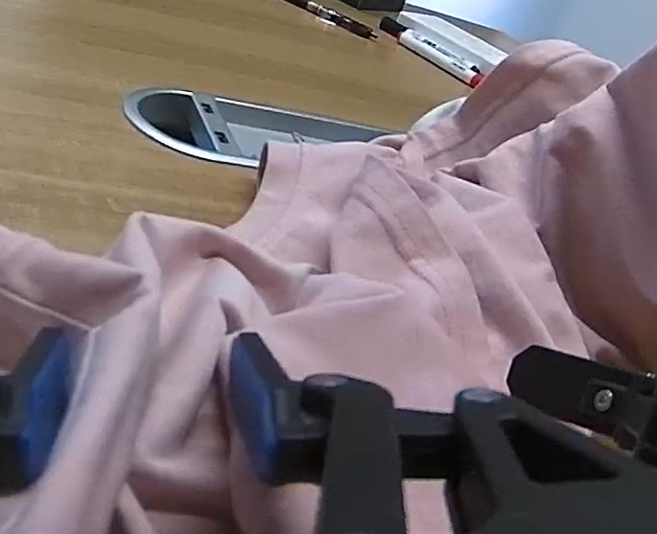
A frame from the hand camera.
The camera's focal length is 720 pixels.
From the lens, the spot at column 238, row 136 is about 0.373m away.
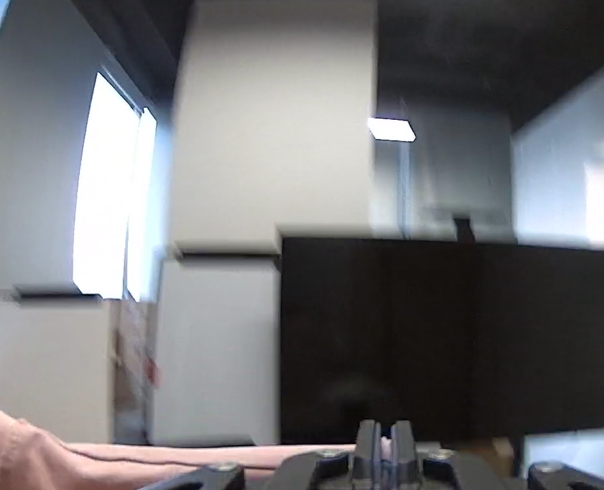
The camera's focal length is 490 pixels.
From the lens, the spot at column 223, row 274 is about 1.884m away.
